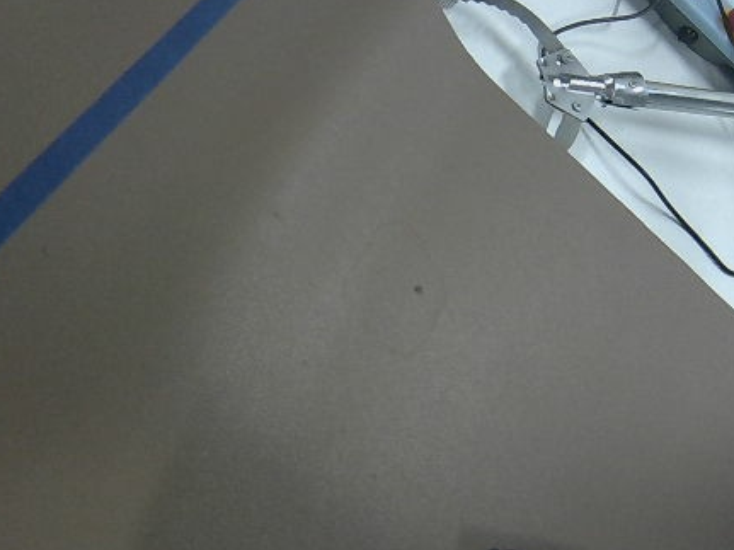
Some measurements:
What is the distance between the camera and the surface at column 152, row 97?
26.0 cm
What is the distance between the camera and the surface at column 41, row 247?
22.5 cm
What is the distance between the camera and the surface at column 510, row 75?
53.3 cm
What is the distance between the camera and the surface at column 133, row 297?
23.5 cm
What is the distance between the camera and the surface at column 728, row 171?
64.3 cm
What is the distance between the camera and the surface at column 602, row 492?
30.8 cm
How far do you reckon the surface at column 133, row 297 is from the surface at column 510, row 75?
36.9 cm
